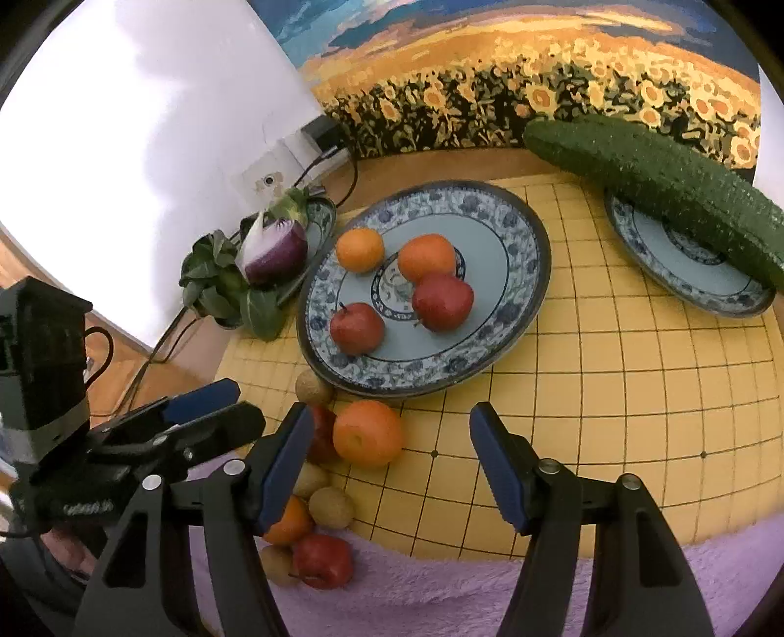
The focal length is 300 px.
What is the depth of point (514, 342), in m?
0.131
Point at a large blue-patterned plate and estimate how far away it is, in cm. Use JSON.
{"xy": [496, 235], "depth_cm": 18.4}
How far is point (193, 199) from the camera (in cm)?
32.9
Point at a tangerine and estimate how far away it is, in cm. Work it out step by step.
Position in the image: (426, 255)
Opposite edges: (398, 265), (454, 250)
Size in pixels = √((454 − 398)² + (265 − 250)²) = 58 px
Physical size ≈ 3.4 cm
Distance = focal length × physical size ÷ size in pixels = 300 × 3.4 ÷ 58 = 17.6 cm
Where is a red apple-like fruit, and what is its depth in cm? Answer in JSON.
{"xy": [322, 558], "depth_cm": 10.4}
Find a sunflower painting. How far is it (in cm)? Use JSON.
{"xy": [406, 76], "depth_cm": 22.7}
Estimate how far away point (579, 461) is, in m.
0.107
